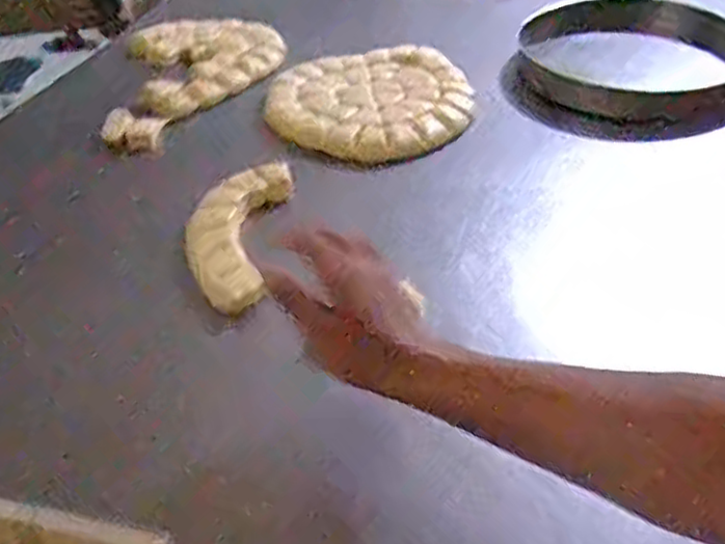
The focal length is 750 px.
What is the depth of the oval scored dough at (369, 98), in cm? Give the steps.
Endpoints: (267, 123), (474, 91)
Physical span: about 28.1 cm
Apparent span = sqrt((474 - 267)^2 + (123 - 91)^2) = 209 px
Distance from the camera = focal length * physical span / apparent span = 750 * 28.1 / 209 = 100.8 cm
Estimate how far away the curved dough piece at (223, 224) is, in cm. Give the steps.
Endpoints: (271, 161), (227, 314)
Physical span: about 16.8 cm
Apparent span = sqrt((271 - 227)^2 + (314 - 161)^2) = 159 px
Distance from the camera = focal length * physical span / apparent span = 750 * 16.8 / 159 = 79.2 cm
